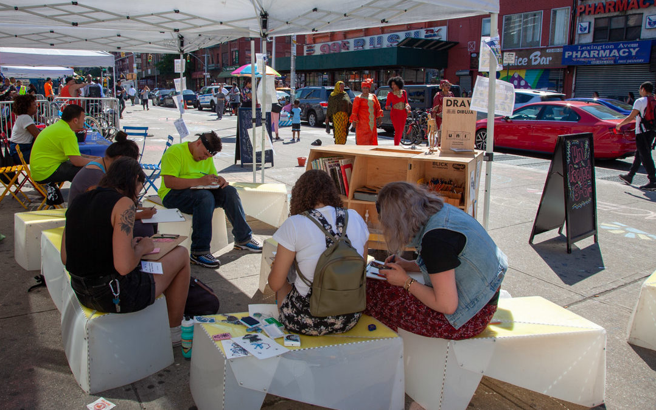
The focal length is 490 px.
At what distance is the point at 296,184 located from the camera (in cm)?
298

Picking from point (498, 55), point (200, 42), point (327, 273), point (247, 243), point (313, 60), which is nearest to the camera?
point (327, 273)

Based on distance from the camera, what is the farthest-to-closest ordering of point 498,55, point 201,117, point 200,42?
point 201,117 > point 200,42 > point 498,55

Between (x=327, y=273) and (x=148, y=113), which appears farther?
(x=148, y=113)

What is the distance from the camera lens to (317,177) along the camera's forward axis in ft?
9.47

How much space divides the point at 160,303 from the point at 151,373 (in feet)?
1.38

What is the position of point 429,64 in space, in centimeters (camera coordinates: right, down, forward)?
(655, -901, 3118)

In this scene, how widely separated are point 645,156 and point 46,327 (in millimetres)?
9347

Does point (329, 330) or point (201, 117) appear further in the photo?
point (201, 117)

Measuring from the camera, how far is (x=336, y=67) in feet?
117

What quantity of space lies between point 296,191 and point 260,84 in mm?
4800

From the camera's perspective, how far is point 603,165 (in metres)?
11.1

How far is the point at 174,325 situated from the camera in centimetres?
336

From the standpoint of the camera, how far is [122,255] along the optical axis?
2.74m

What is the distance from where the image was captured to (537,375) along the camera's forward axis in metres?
2.75

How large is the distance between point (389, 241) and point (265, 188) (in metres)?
3.84

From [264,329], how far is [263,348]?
0.24 m

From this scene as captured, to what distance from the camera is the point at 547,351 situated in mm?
2749

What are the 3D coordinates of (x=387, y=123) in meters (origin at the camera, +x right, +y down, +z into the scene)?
(2.14, -2.92, 17.48)

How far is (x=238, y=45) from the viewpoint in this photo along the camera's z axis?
5783 cm

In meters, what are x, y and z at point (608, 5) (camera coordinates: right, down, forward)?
(13.63, -9.70, 23.57)

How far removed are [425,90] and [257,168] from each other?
9.49m

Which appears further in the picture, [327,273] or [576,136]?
[576,136]
